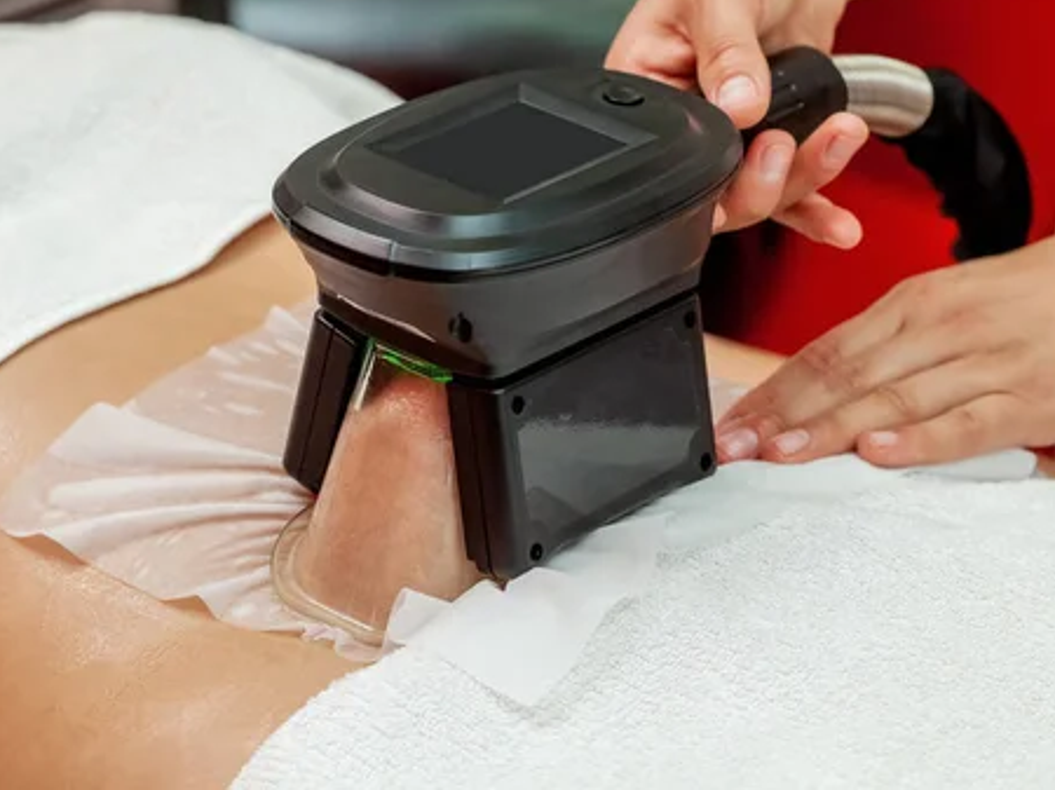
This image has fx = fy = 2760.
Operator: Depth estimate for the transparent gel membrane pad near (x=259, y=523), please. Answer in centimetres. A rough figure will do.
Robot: 107 cm from the camera.
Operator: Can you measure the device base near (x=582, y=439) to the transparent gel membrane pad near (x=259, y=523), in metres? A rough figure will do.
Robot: Somewhere around 0.15 m.
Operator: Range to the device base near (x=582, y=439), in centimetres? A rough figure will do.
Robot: 100 cm or so.
